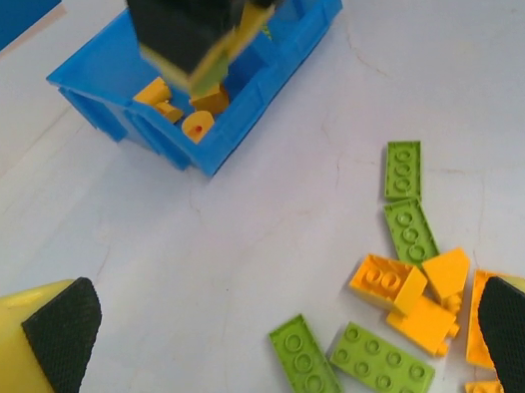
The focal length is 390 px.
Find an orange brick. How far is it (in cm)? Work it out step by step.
Location: (447, 268)
Endpoints: (433, 291), (467, 275)
Apparent size = sqrt((467 - 433)**2 + (291 - 275)**2) = 38 px
Physical size ~ 2.6 cm
Depth = focal length * physical size / apparent size = 390 * 2.6 / 38 = 26.7 cm
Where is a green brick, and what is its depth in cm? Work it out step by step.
Location: (310, 373)
Endpoints: (285, 372), (322, 352)
Apparent size = sqrt((322 - 285)**2 + (372 - 352)**2) = 42 px
Physical size ~ 3.1 cm
Depth = focal length * physical size / apparent size = 390 * 3.1 / 42 = 28.8 cm
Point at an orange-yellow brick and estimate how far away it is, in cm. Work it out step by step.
Location: (385, 282)
Endpoints: (355, 273), (421, 294)
Apparent size = sqrt((421 - 355)**2 + (294 - 273)**2) = 69 px
Physical size ~ 5.2 cm
Depth = focal length * physical size / apparent size = 390 * 5.2 / 69 = 29.4 cm
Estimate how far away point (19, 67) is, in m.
0.560
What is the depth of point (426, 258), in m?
0.309
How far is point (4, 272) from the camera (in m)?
0.447
